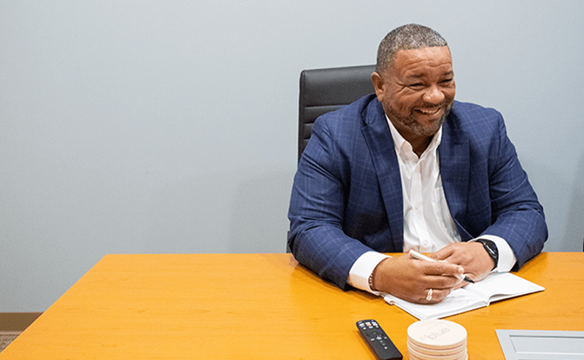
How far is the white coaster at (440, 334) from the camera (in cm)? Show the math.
Endpoints: (407, 334), (467, 334)
True span ≈ 9.9 cm
Span in pixels = 467 - 407 = 60 px
Focal length ≈ 500 px
Distance from the camera = focal length * true span / span in pixels = 500 * 9.9 / 60 = 82.5 cm
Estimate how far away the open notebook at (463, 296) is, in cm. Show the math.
Endpoints: (384, 299), (543, 288)
True span ≈ 33.9 cm
Span in pixels = sqrt((543 - 384)^2 + (299 - 288)^2) = 159 px
Distance from the camera = focal length * true span / span in pixels = 500 * 33.9 / 159 = 106.6 cm
